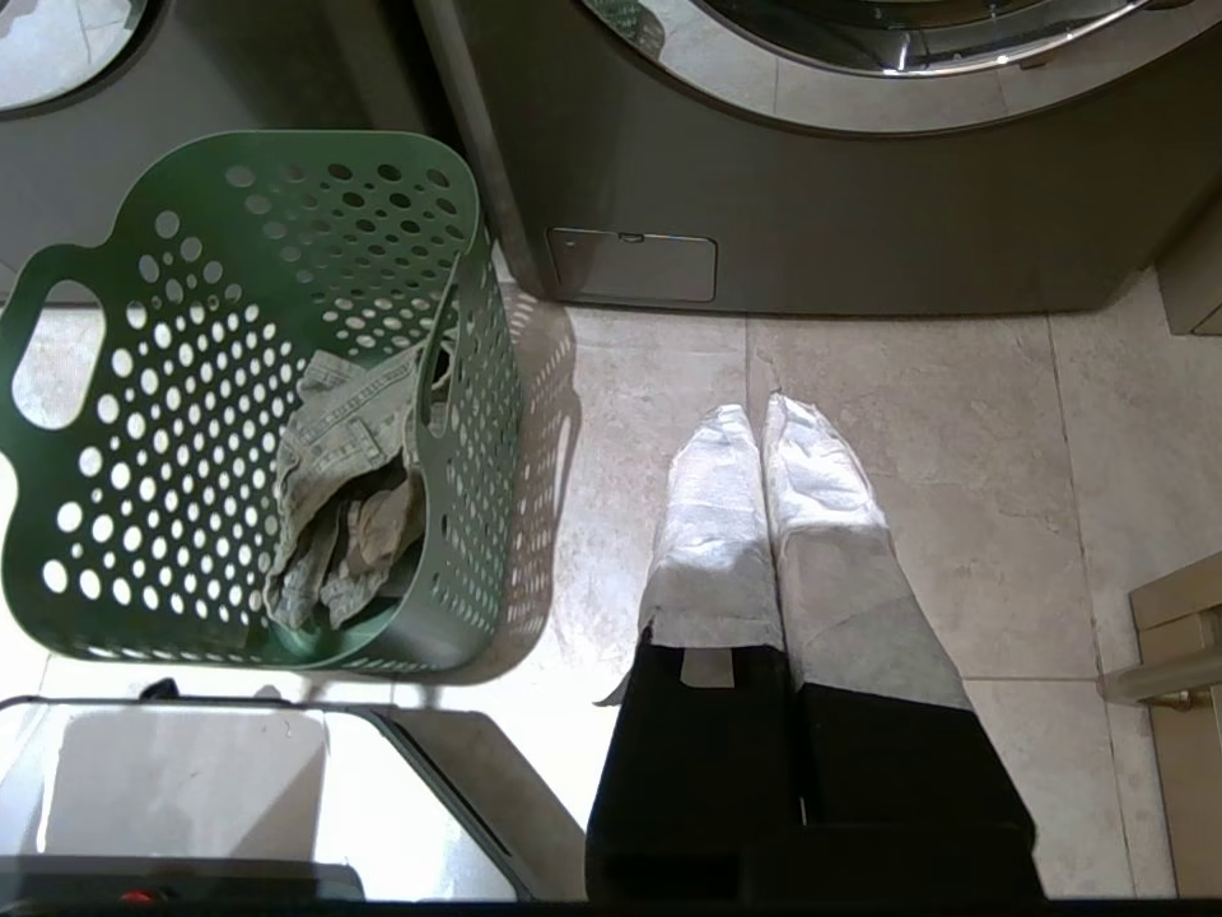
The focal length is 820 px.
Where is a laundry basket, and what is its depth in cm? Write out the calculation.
Location: (293, 246)
Endpoints: (231, 662), (257, 132)
Size in pixels = sqrt((257 - 231)**2 + (662 - 132)**2) = 531 px
Physical size ~ 46.1 cm
Distance = focal length * physical size / size in pixels = 820 * 46.1 / 531 = 71.2 cm
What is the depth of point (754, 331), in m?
0.94
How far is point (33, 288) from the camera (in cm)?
53.6
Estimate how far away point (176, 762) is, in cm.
52.5
